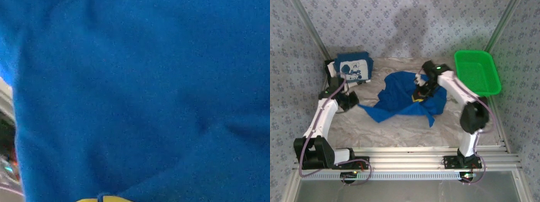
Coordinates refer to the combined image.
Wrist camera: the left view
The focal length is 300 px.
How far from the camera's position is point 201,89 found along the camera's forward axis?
5.92 inches

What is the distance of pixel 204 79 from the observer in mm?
151

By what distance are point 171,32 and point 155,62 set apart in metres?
0.02

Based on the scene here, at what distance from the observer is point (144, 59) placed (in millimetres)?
165

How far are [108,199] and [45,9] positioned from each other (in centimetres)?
15.8

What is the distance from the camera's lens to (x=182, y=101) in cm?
15.1

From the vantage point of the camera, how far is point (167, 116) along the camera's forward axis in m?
0.15

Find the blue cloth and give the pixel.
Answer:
(173, 52)

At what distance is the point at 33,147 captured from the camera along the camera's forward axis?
14.6 cm

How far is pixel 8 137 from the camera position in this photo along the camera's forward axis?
1.713ft

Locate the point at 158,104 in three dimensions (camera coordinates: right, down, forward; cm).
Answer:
(1.1, 0.2, 15.4)

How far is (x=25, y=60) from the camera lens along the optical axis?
185 mm

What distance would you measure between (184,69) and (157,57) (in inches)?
0.65

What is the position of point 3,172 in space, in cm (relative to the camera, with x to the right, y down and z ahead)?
(-26.8, 14.6, 58.6)

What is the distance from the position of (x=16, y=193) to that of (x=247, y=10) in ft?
1.92
